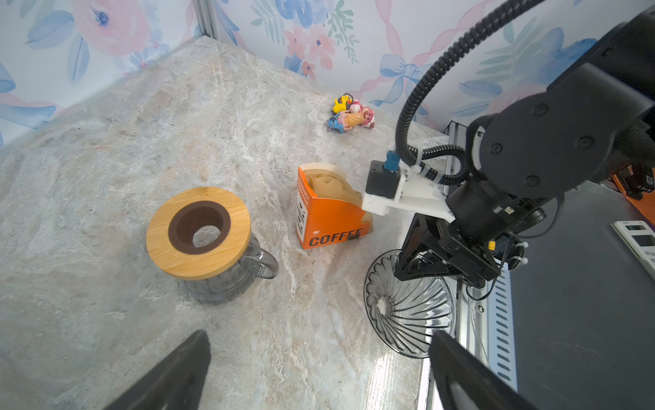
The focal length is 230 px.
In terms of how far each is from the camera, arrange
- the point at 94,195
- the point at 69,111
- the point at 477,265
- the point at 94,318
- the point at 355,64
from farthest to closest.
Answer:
the point at 355,64 > the point at 69,111 > the point at 94,195 > the point at 94,318 > the point at 477,265

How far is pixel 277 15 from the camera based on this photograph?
1.924 feet

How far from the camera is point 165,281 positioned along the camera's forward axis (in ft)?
1.025

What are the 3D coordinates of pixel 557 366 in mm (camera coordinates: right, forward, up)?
(339, 329, -210)

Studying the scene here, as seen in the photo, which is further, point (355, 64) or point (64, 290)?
point (355, 64)

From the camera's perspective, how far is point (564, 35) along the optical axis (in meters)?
0.420

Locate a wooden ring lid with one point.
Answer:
(198,232)

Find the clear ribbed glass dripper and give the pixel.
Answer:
[408, 312]

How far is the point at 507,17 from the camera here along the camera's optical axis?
0.428 feet

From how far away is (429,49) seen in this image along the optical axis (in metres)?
0.510

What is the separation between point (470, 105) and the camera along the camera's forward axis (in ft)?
1.828

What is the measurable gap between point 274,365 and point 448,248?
239 millimetres

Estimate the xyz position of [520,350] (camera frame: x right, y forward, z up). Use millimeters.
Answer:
(289, 334, -191)

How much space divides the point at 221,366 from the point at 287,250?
0.158 metres

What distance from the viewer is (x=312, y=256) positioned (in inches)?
14.18

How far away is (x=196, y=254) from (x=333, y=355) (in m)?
0.206

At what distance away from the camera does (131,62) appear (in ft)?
1.753

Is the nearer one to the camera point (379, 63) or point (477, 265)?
point (477, 265)

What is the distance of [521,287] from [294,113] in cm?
53.2
